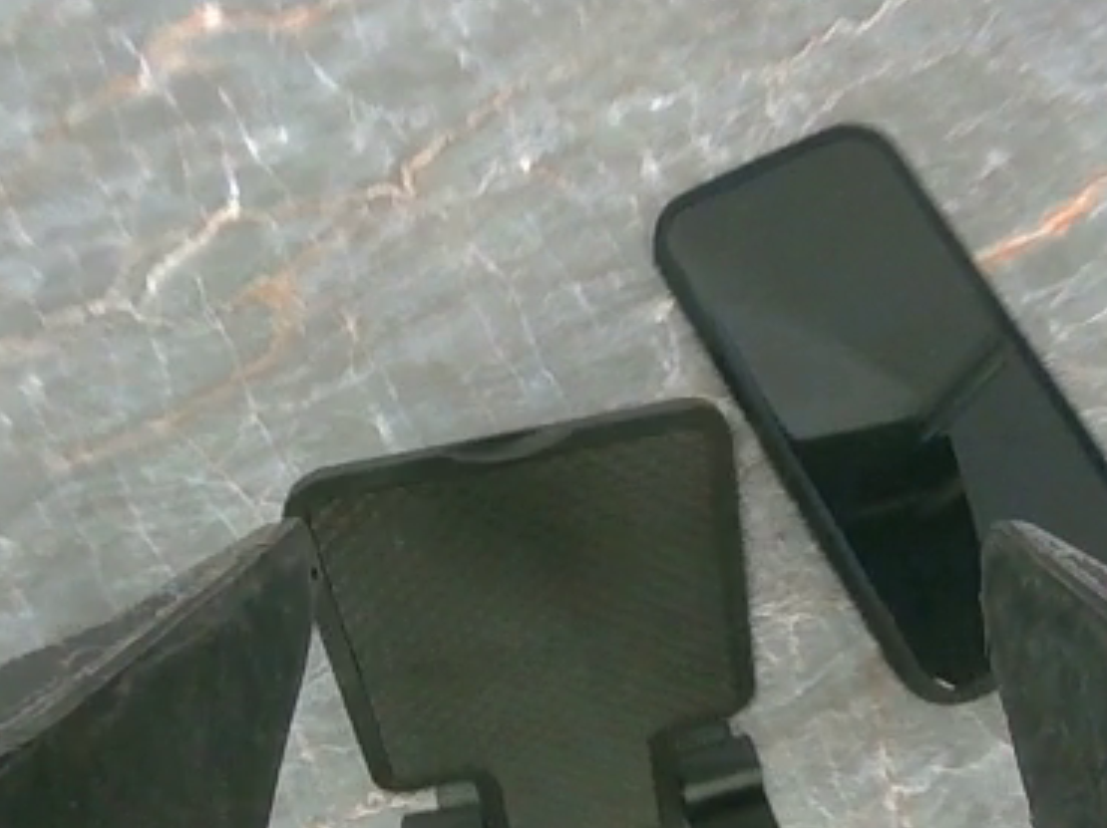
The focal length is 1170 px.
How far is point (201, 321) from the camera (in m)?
0.311
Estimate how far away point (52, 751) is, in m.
0.085
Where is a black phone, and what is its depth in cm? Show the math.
Position in the image: (911, 416)
Endpoints: (782, 474), (1018, 332)
Apparent span = sqrt((1018 - 782)^2 + (474 - 332)^2) = 275 px
Real span: about 7.4 cm
Distance from the camera = focal length * real span / apparent span = 1170 * 7.4 / 275 = 31.5 cm
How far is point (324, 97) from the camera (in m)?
0.336
